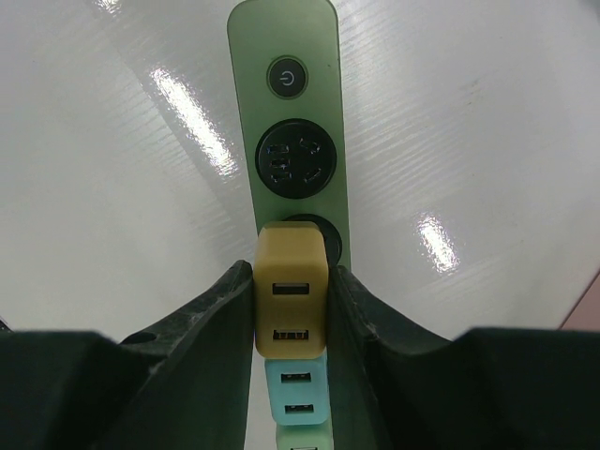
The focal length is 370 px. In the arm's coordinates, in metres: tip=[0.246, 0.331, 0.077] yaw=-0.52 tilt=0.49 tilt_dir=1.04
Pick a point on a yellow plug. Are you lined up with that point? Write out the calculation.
Yellow plug: at (292, 291)
Where the gripper would land: (291, 268)
Offset right in the image ≈ 0.001 m
Offset up in the image ≈ 0.005 m (measured in the arm's xy plane; from this camera angle, the point appears below the landing spot)
Image right, in the arm's axes = (cos(yaw), sin(yaw)) = (cos(-0.52), sin(-0.52)) = (0.868, -0.497)
Image up, in the arm's axes = (-sin(yaw), cos(yaw)) = (0.497, 0.868)
Move = offset right × image right + offset up × image up = 0.001 × (0.868, -0.497) + 0.005 × (0.497, 0.868) = (0.003, 0.004) m
New position = tip + move = (0.246, 0.331) + (0.003, 0.004) = (0.249, 0.335) m
Length of the move = √(0.003² + 0.004²) = 0.005 m
Lined up (within 0.02 m)? 0.005 < 0.02, so yes
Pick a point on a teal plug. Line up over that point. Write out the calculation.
Teal plug: at (298, 394)
Where the gripper would land: (291, 268)
Offset right in the image ≈ 0.003 m
Offset up in the image ≈ -0.054 m
Image right, in the arm's axes = (cos(yaw), sin(yaw)) = (cos(-0.52), sin(-0.52)) = (0.868, -0.497)
Image up, in the arm's axes = (-sin(yaw), cos(yaw)) = (0.497, 0.868)
Move = offset right × image right + offset up × image up = 0.003 × (0.868, -0.497) + (-0.054) × (0.497, 0.868) = (-0.024, -0.048) m
New position = tip + move = (0.246, 0.331) + (-0.024, -0.048) = (0.222, 0.283) m
Length of the move = √((-0.024)² + (-0.048)²) = 0.054 m
Already lined up (within 0.02 m)? 0.054 ≥ 0.02, so no
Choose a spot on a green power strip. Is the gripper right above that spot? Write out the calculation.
Green power strip: at (286, 56)
Where the gripper would land: (291, 268)
Offset right in the image ≈ -0.002 m
Offset up in the image ≈ 0.080 m
Image right, in the arm's axes = (cos(yaw), sin(yaw)) = (cos(-0.52), sin(-0.52)) = (0.868, -0.497)
Image up, in the arm's axes = (-sin(yaw), cos(yaw)) = (0.497, 0.868)
Move = offset right × image right + offset up × image up = -0.002 × (0.868, -0.497) + 0.080 × (0.497, 0.868) = (0.038, 0.070) m
New position = tip + move = (0.246, 0.331) + (0.038, 0.070) = (0.284, 0.401) m
Length of the move = √(0.038² + 0.070²) = 0.080 m
Lined up (within 0.02 m)? 0.080 ≥ 0.02, so no
